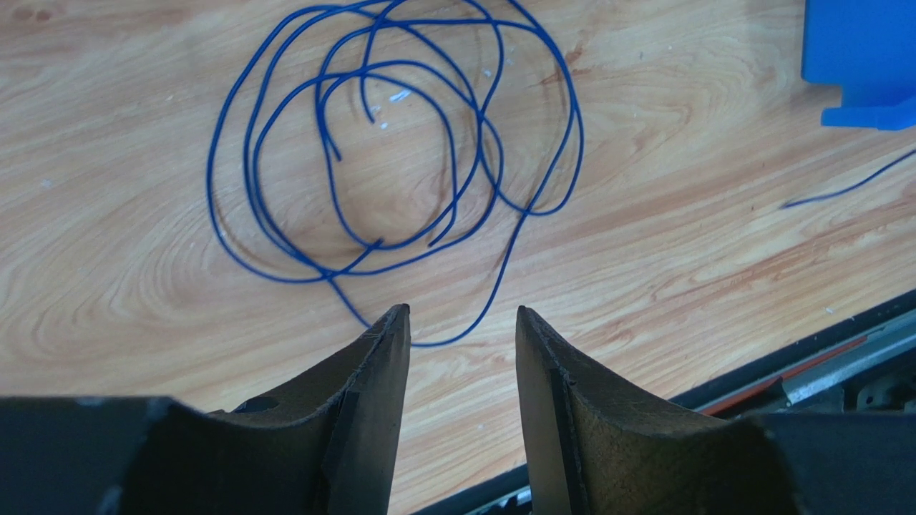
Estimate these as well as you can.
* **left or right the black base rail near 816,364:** Right.
